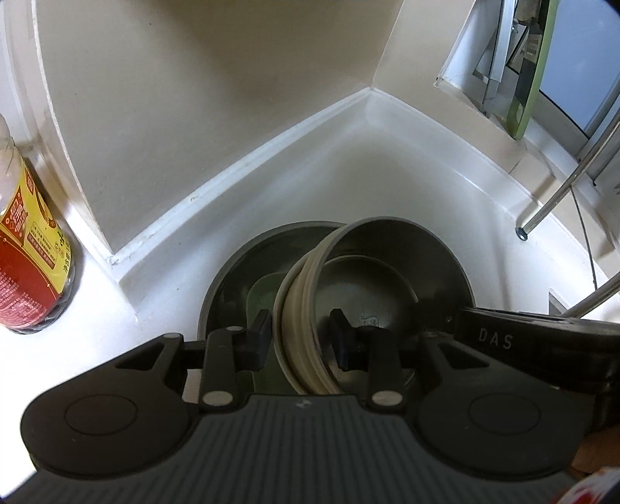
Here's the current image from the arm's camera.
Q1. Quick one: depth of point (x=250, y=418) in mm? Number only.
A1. 54

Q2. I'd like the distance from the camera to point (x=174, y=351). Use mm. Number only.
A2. 82

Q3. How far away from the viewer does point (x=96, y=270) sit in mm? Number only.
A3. 218

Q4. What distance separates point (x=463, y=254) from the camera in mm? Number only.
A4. 341

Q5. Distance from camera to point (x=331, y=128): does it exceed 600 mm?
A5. No.

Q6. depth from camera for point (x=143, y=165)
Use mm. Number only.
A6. 155

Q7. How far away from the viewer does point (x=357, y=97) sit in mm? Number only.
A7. 411

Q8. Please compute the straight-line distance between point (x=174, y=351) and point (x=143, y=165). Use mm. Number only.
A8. 125

